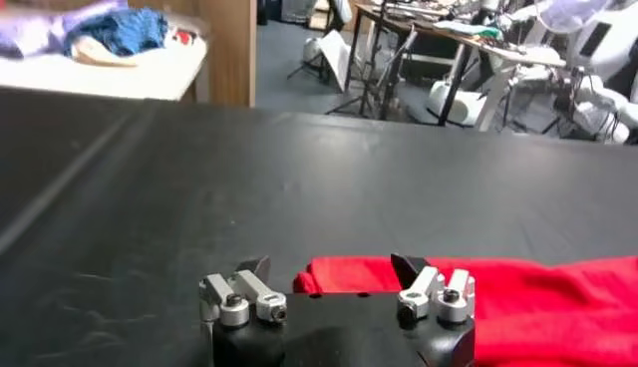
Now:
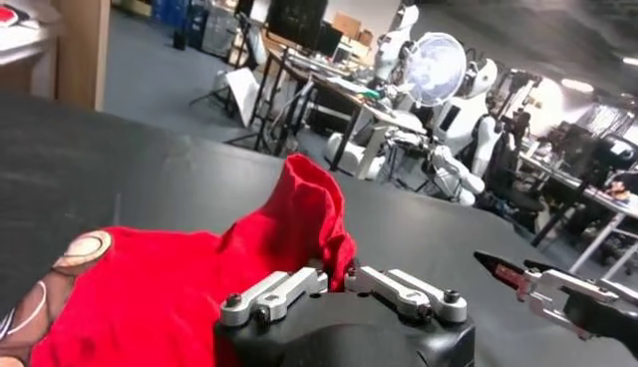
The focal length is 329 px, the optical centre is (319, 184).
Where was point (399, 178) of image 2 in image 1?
[515, 119]
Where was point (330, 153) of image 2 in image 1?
[435, 104]
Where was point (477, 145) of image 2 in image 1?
[636, 65]
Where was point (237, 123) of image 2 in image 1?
[333, 89]
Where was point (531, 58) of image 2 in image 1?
out of view
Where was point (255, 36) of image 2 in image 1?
out of view
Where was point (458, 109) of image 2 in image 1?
[607, 26]
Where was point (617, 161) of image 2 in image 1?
out of view
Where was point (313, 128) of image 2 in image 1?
[409, 80]
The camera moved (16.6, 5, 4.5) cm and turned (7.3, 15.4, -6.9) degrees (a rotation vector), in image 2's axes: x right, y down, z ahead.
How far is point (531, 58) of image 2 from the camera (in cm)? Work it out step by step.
In image 1: out of view, so can't triangulate
Depth ≈ 578.1 cm
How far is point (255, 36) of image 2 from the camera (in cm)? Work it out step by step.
In image 1: out of view, so can't triangulate
Depth ≈ 348.6 cm
